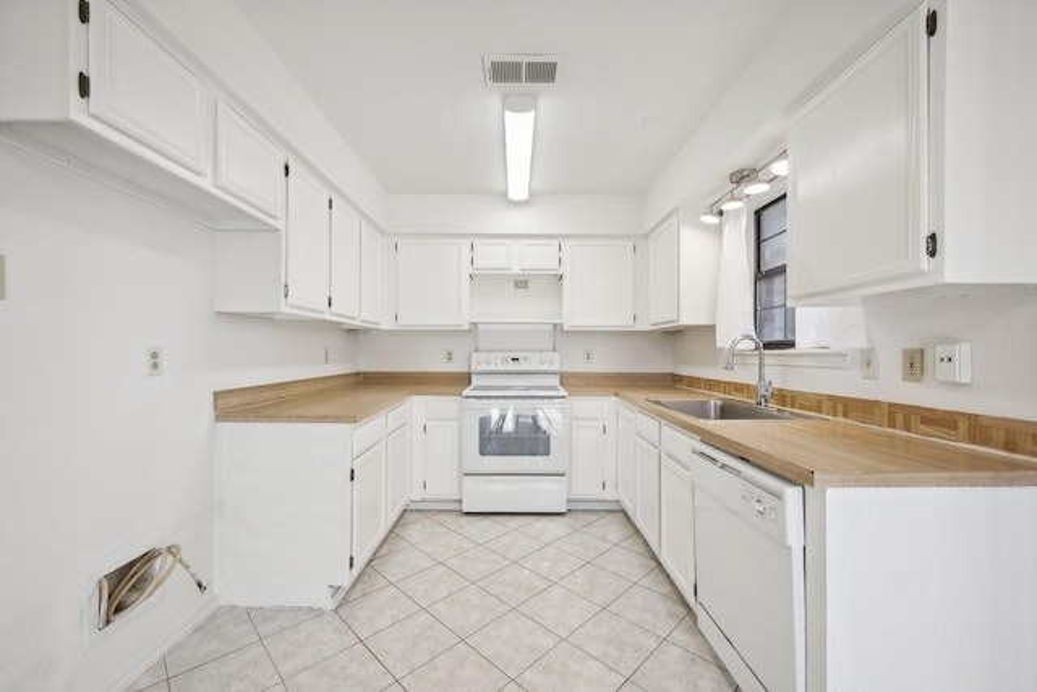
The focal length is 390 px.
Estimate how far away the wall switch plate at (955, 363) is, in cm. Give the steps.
Edge pixels: (952, 343), (952, 383)
Physical size ≈ 11.9 cm
Apparent size = 383 - 343 = 40 px
Distance = focal length × physical size / apparent size = 390 × 11.9 / 40 = 116.0 cm
